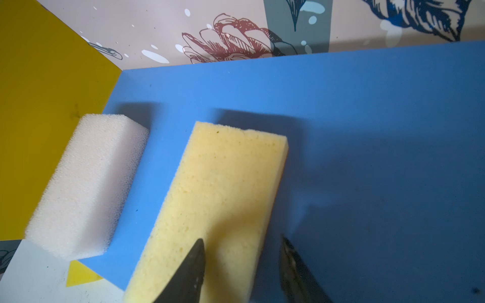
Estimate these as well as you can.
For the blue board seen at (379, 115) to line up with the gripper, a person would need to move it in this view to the left.
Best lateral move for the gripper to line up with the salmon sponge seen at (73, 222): left.
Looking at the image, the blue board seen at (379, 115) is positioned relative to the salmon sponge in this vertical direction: up.
